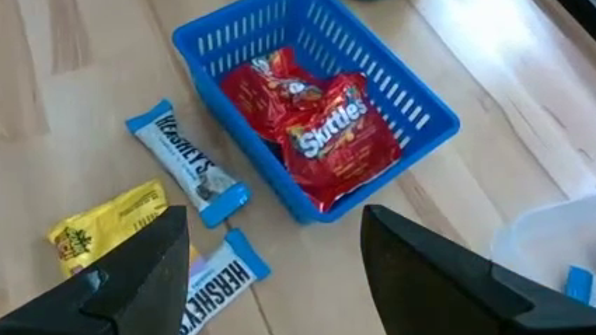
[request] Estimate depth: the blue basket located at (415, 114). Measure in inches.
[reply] 11.8 inches
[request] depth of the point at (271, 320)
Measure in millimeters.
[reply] 267 millimeters
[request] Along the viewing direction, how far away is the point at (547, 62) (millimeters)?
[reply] 400 millimeters
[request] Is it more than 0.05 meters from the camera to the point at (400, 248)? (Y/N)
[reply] Y
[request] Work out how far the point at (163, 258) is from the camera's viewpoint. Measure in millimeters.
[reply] 77 millimeters
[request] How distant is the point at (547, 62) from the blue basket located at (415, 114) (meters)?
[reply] 0.173 meters
